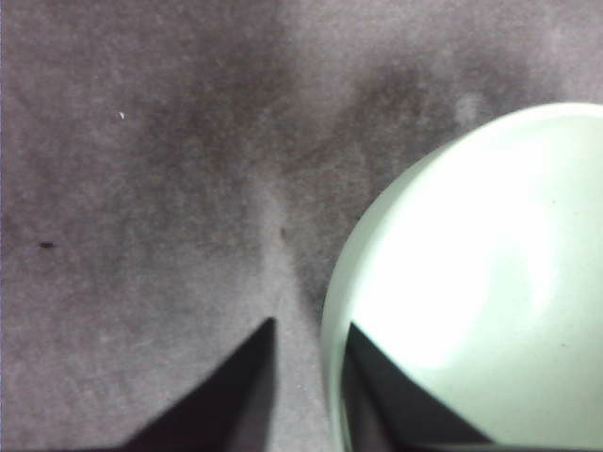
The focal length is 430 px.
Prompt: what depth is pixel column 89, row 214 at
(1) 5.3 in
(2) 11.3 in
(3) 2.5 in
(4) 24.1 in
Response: (1) 5.3 in

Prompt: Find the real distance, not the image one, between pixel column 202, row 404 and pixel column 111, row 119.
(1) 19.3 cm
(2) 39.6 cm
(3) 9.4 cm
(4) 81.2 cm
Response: (3) 9.4 cm

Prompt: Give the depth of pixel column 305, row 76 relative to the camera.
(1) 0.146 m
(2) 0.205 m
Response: (1) 0.146 m

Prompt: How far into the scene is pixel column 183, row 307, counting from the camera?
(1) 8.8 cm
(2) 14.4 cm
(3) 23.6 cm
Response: (2) 14.4 cm

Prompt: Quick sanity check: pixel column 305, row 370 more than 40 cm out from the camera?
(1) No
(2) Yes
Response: (1) No

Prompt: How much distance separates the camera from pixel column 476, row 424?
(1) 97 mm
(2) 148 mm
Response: (2) 148 mm

